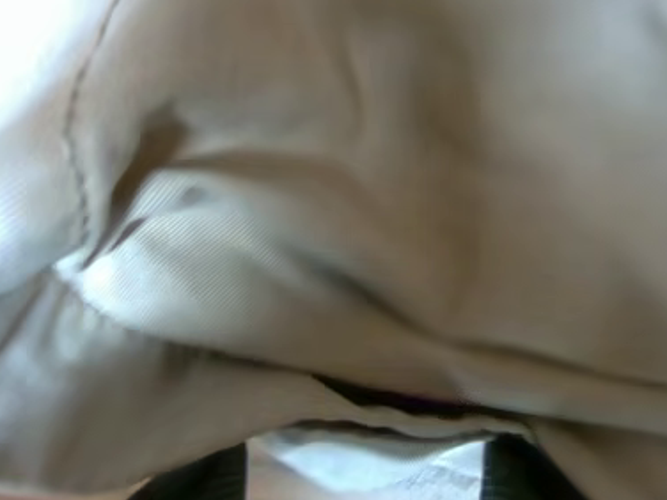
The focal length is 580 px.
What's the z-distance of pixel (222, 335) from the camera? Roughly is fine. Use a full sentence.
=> The depth of pixel (222, 335) is 0.12 metres.
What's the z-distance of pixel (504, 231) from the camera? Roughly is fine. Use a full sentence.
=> The depth of pixel (504, 231) is 0.10 metres.
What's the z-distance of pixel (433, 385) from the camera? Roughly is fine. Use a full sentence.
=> The depth of pixel (433, 385) is 0.11 metres.
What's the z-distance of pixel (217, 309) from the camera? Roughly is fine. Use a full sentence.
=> The depth of pixel (217, 309) is 0.11 metres.
